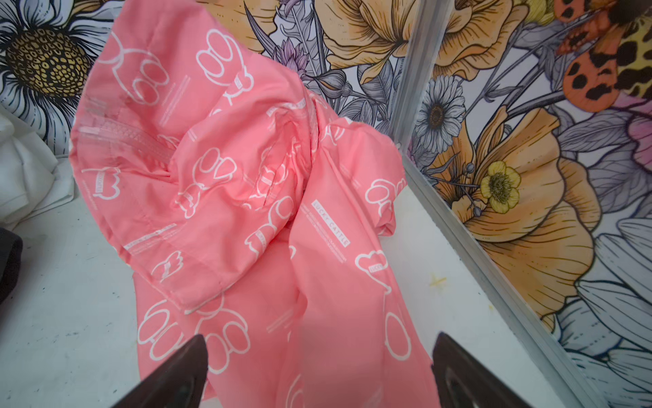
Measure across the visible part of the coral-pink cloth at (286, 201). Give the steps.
Real size: about 26.4 cm
Opposite edges: (101, 230), (404, 184)
Size in the image = sqrt((404 - 101)^2 + (230 - 184)^2) = 306 px
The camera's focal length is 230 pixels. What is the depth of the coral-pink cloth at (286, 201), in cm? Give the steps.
Distance = focal length * real size / size in the image = 230 * 26.4 / 306 = 19.8 cm
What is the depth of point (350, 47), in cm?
38.6
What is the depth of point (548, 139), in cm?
24.8
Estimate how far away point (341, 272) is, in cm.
15.5
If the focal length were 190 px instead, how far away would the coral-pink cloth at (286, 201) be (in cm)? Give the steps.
Distance = focal length * real size / size in the image = 190 * 26.4 / 306 = 16.4 cm
